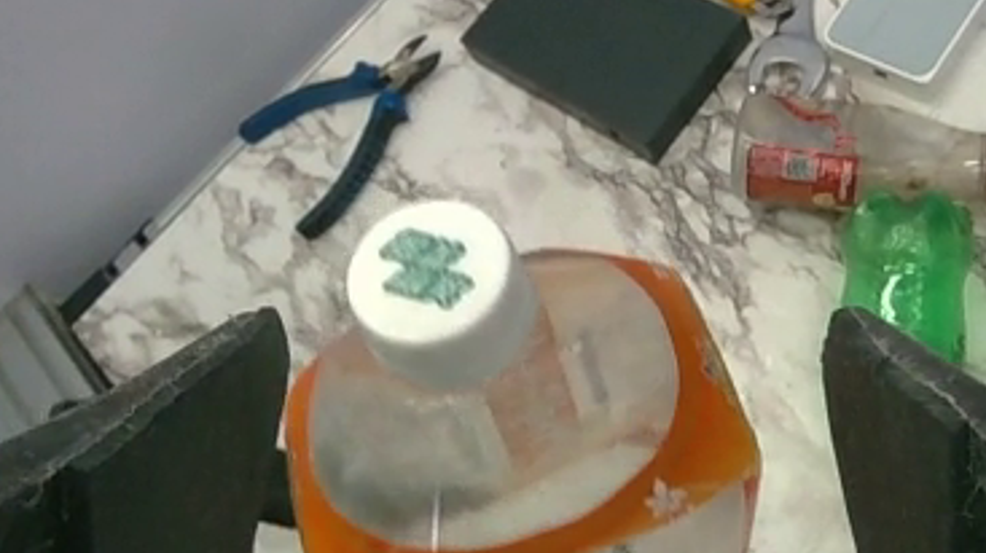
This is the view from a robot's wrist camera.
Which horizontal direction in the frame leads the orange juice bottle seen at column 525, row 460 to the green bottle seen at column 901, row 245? right
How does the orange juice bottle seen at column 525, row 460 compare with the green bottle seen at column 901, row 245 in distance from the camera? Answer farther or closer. closer
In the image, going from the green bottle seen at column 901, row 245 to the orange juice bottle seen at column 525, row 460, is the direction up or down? down
